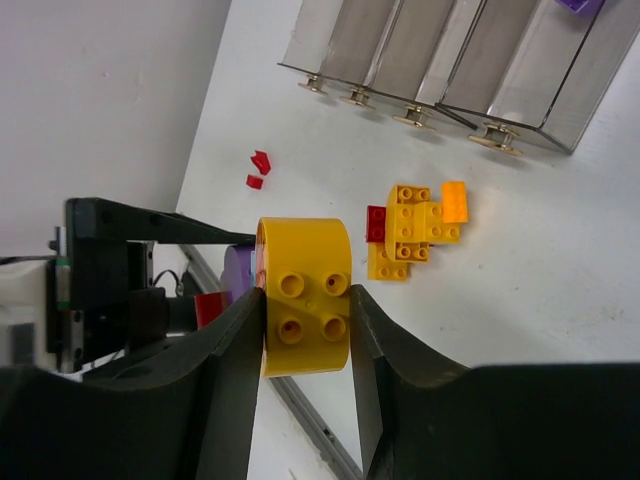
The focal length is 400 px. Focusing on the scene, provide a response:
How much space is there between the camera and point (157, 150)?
847mm

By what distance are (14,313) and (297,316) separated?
149 mm

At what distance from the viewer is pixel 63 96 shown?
71.1cm

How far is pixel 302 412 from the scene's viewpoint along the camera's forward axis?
46.9 centimetres

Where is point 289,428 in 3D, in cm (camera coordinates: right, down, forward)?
(-4.0, 22.9, 48.6)

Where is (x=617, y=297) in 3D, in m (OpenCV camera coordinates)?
(0.185, 0.034, 0.244)

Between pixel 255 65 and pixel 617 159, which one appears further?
pixel 255 65

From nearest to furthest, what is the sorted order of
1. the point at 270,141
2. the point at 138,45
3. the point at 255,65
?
the point at 270,141 < the point at 255,65 < the point at 138,45

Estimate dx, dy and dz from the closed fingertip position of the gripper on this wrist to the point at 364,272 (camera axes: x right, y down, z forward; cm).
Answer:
(4.9, 1.1, 26.2)

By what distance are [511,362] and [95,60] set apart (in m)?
0.819

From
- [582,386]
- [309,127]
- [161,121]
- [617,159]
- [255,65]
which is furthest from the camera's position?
[161,121]

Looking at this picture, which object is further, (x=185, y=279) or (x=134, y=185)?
(x=134, y=185)

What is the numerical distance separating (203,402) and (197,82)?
2.910ft

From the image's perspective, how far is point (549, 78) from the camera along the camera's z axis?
0.285m

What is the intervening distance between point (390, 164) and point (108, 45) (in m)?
0.631

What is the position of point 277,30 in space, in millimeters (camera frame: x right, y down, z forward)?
(-67, -318, 587)

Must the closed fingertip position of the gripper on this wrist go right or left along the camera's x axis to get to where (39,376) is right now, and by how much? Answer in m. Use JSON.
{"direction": "left", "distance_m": 0.020}

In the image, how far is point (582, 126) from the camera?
26.6 cm

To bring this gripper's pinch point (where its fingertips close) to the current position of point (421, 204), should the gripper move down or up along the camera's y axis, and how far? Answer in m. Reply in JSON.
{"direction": "up", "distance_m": 0.049}

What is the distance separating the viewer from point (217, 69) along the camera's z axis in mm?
743

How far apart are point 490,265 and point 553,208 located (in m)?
0.061

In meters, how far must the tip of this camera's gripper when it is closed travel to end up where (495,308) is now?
0.210

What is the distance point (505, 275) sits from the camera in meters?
0.299

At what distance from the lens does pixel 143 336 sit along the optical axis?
0.874 feet

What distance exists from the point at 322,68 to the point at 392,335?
0.363m

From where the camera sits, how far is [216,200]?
69.6 cm

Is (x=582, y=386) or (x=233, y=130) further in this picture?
(x=233, y=130)
